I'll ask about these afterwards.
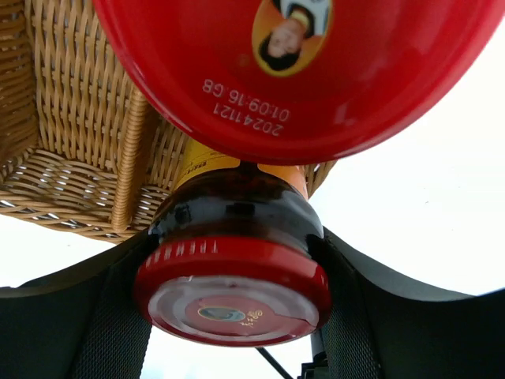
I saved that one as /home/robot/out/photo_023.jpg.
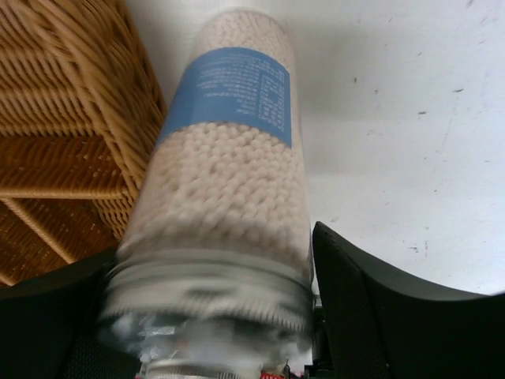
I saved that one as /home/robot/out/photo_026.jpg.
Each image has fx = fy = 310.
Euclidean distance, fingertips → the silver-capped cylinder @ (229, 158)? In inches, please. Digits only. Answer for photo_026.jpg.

2.3

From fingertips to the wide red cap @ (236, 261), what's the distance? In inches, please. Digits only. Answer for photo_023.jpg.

2.9

